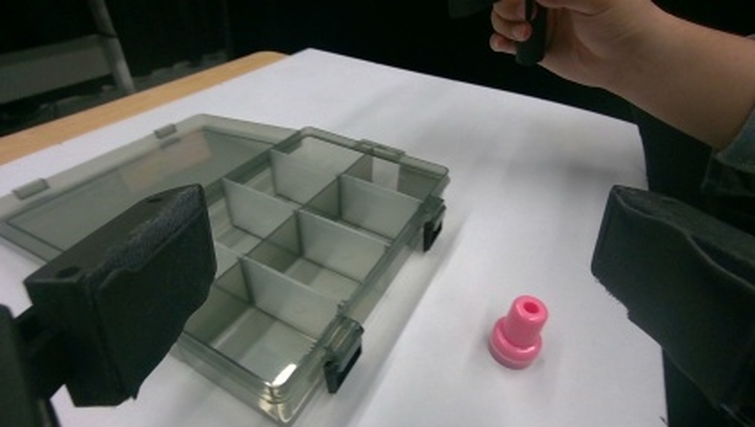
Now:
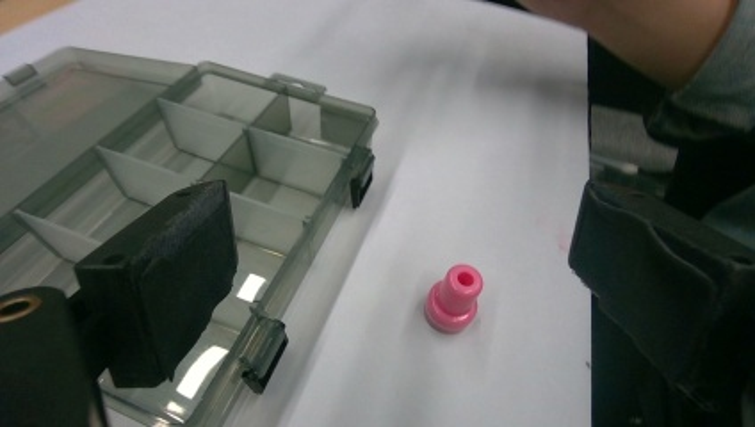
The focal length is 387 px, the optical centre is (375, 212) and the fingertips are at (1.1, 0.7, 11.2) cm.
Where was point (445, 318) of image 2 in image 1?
[510, 350]
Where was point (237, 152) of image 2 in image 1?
[326, 196]
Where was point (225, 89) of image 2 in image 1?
[321, 149]
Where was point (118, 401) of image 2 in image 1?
[228, 361]
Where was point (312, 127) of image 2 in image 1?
[391, 182]
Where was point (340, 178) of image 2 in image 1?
[416, 220]
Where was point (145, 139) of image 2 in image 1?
[254, 180]
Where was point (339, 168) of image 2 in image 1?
[415, 211]
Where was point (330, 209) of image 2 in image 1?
[403, 248]
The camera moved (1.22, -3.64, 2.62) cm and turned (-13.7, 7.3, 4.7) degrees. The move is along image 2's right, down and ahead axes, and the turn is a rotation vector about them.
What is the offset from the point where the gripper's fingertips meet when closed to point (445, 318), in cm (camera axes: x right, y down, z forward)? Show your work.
Match in image 1: (510, 350)
Lens distortion: small
With the camera's turn undone = (510, 350) rotated by (13.7, -7.3, -4.7) degrees = (458, 241)
Shift in y = 241 - 318 = -77 px
Pixels from centre = 241 - 212 = 29 px
Depth = (focal length × move down - pixels from centre × move ahead) / shift = (387 × (-3.64) - 29 × 2.62) / (-77) = (-1408.68 - 75.98) / (-77) = -1484.66 / (-77) = 19.3 cm
Right of the camera = (x - centre x) × depth / focal length = (445 - 375) × 19.3 / 387 = 3.5 cm
Down from the camera = (y - centre y) × depth / focal length = (318 - 212) × 19.3 / 387 = 5.3 cm
From the fingertips = (right, down, depth) - fingertips = (3.5, 5.3, 19.3) - (1.1, 0.7, 11.2) = (2.4, 4.6, 8.1) cm
If I closed now, would that point be between the fingertips? no
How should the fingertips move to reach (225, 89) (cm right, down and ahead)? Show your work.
Match in image 1: (321, 149)
Lens distortion: small
With the camera's turn undone = (321, 149) rotated by (13.7, -7.3, -4.7) degrees = (254, 52)
Shift in y = 52 - 89 = -37 px
Pixels from centre = 52 - 212 = -160 px
Depth = (focal length × move down - pixels from centre × move ahead) / shift = (387 × (-3.64) - (-160) × 2.62) / (-37) = (-1408.68 - (-419.2)) / (-37) = -989.48 / (-37) = 26.7 cm
Right of the camera = (x - centre x) × depth / focal length = (225 - 375) × 26.7 / 387 = -10.3 cm
Down from the camera = (y - centre y) × depth / focal length = (89 - 212) × 26.7 / 387 = -8.5 cm
From the fingertips = (right, down, depth) - fingertips = (-10.3, -8.5, 26.7) - (1.1, 0.7, 11.2) = (-11.4, -9.2, 15.5) cm
If I closed now, would that point be between the fingertips? no
